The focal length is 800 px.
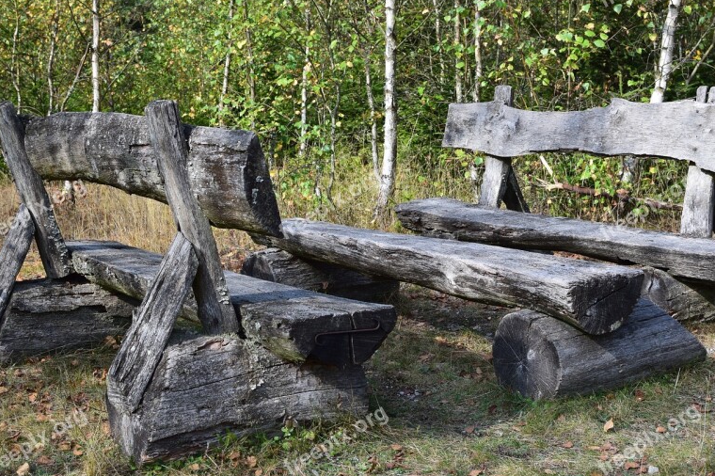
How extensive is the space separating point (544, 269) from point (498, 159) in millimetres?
3025

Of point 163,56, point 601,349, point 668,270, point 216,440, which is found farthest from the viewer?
point 163,56

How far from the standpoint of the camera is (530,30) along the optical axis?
963 centimetres

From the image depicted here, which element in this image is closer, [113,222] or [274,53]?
[113,222]

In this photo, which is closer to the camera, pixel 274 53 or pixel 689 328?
pixel 689 328

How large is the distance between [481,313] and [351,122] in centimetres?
597

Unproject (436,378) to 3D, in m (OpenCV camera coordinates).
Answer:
(0.46, 0.82, 4.68)

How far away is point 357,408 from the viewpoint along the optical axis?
147 inches

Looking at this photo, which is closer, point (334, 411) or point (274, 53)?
point (334, 411)

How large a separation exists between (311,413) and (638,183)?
589 centimetres

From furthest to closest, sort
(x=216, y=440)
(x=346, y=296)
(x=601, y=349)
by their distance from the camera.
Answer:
1. (x=346, y=296)
2. (x=601, y=349)
3. (x=216, y=440)

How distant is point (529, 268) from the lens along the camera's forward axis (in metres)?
3.97

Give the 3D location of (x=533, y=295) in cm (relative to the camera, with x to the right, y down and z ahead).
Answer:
(85, 28, 388)

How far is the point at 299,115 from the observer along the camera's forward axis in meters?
12.1

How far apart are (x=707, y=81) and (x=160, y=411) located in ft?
27.5

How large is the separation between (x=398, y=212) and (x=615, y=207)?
3.08m

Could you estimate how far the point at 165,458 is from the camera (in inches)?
132

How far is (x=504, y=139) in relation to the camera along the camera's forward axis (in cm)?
676

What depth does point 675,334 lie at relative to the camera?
172 inches

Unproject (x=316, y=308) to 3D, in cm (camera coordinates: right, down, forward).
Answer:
(-18, 31, 353)

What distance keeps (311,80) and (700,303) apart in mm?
5019

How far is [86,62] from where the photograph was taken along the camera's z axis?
1225 cm

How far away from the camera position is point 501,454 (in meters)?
3.57
